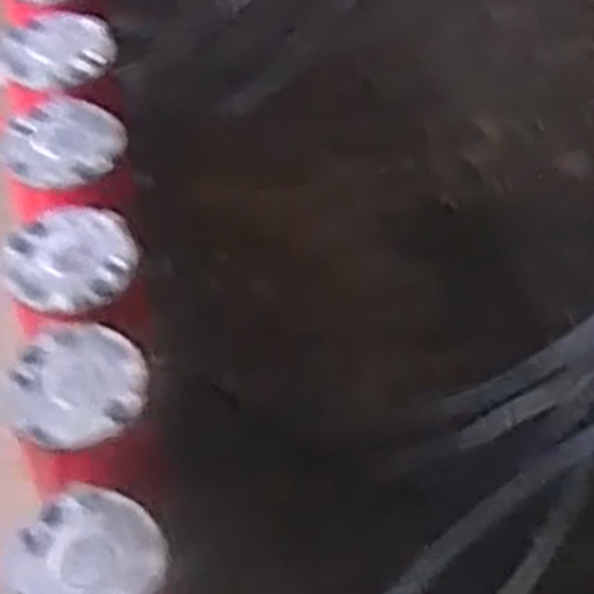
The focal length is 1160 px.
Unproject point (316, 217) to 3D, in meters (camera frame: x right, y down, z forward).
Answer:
(0.015, -0.064, 0.931)

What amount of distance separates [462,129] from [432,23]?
18.8 cm

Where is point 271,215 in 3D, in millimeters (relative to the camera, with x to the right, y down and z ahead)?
(-20, -64, 907)

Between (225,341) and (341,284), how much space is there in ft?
0.396

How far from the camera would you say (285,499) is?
730mm

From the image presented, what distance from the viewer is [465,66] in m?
1.080

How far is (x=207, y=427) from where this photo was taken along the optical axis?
2.501 feet

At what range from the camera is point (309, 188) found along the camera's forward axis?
3.086ft

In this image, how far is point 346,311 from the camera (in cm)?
89.7

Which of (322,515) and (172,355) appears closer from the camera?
(322,515)

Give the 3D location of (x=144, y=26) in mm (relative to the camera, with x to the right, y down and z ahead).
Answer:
(-144, -255, 1070)

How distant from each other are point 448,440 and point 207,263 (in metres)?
0.271

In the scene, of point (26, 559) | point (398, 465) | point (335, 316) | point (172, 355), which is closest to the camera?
point (26, 559)

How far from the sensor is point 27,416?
60.4 cm

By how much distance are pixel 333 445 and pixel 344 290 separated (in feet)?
0.624

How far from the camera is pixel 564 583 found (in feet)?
2.597

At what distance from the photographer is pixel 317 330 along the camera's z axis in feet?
2.872

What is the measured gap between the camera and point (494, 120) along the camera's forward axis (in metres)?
1.042

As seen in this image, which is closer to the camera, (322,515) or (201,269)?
(322,515)

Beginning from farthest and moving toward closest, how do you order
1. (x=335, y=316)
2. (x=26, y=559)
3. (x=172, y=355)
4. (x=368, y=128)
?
(x=368, y=128), (x=335, y=316), (x=172, y=355), (x=26, y=559)

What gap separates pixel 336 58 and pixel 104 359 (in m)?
0.473

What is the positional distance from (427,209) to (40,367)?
0.461m
